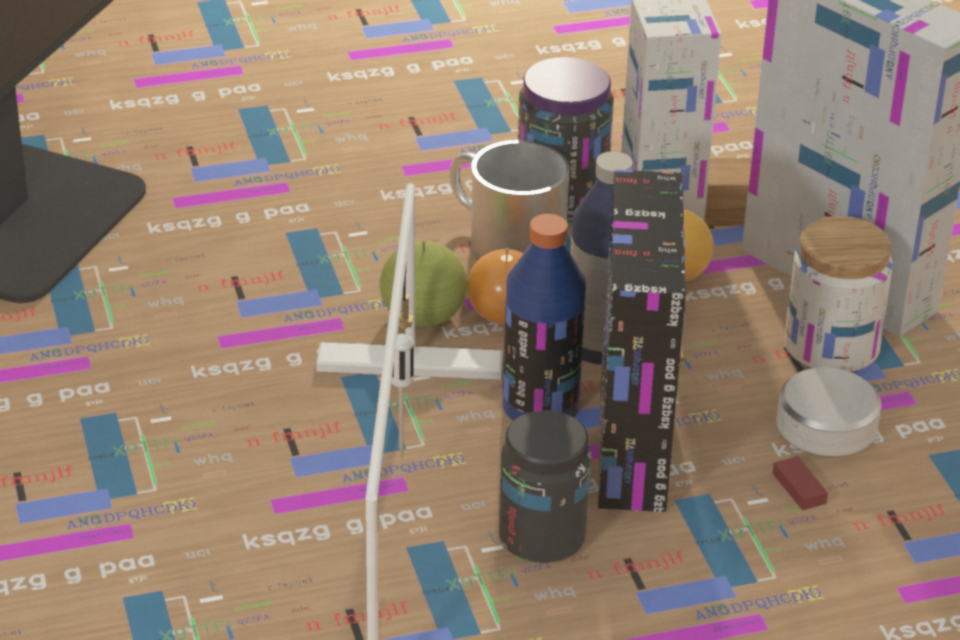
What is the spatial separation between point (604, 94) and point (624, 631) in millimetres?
581

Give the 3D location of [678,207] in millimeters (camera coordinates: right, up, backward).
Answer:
(157, 89, -1893)

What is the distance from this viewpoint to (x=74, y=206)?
2.250 metres

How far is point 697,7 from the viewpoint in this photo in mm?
2164

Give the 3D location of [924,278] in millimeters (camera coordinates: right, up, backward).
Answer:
(393, 37, -2110)

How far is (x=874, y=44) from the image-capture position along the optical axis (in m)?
2.004

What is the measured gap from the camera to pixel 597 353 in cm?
208.1

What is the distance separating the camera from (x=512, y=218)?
215.9cm

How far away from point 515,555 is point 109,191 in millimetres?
626

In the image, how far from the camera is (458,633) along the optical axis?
1.818 m

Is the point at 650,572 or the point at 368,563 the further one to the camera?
the point at 650,572

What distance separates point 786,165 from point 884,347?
18.5 cm

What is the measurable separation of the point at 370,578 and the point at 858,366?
0.575 meters

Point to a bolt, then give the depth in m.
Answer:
(405, 314), 1.960 m

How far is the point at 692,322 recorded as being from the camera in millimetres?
2141

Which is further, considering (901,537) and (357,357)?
(357,357)

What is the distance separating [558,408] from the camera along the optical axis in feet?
6.583

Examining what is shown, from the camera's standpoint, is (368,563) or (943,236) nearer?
(368,563)
